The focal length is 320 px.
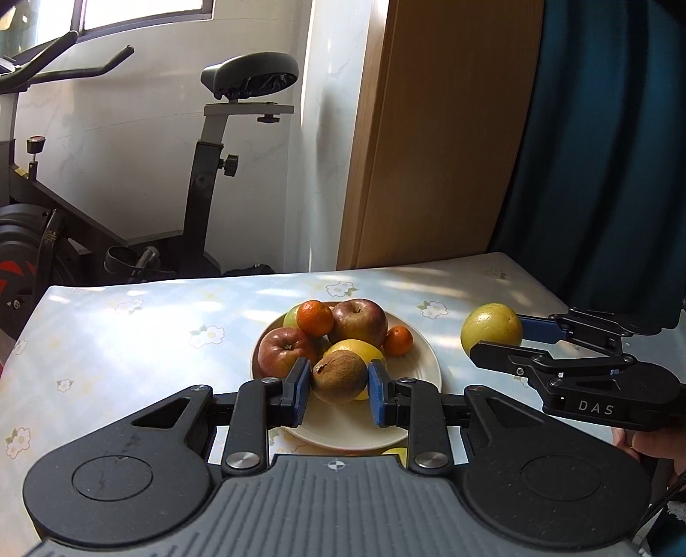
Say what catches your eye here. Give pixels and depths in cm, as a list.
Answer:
- small brown fruit (338, 375): 14.0 cm
- flowered table (128, 338): 33.4 cm

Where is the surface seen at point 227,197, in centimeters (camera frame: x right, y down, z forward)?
(-36.5, -30.5, 98.9)

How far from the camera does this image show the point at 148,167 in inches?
32.51

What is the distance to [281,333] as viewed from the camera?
0.966 feet

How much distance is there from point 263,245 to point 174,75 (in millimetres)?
679

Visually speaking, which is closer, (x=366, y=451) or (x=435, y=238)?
(x=366, y=451)

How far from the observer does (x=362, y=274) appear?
1.655 feet

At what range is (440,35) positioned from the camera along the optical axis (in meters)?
0.334

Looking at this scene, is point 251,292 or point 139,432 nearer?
point 139,432

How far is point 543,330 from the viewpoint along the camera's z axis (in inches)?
8.17

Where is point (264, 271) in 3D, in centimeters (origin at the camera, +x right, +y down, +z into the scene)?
(-27.0, -6.7, 115.9)

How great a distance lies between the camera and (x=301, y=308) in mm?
311

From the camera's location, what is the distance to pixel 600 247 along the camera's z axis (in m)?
0.452

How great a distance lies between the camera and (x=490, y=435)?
6.5 cm

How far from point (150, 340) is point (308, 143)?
0.619m

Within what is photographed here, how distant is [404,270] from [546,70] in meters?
0.491

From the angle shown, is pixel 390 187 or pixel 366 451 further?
pixel 390 187

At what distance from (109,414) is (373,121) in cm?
49.1
